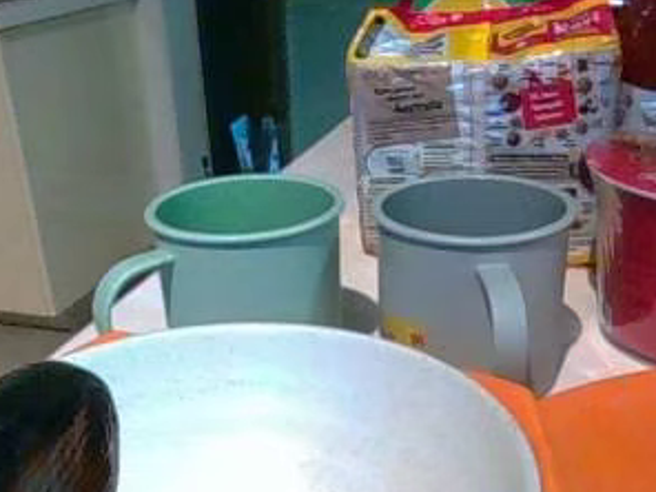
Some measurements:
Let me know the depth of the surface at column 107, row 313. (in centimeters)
34.5 centimeters
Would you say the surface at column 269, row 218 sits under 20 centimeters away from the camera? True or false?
False
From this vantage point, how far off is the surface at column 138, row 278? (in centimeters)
35.6 centimeters
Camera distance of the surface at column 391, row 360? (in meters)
0.263 meters
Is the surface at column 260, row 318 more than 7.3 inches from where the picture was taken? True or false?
True
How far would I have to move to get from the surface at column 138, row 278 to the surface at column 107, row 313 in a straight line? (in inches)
0.8 inches
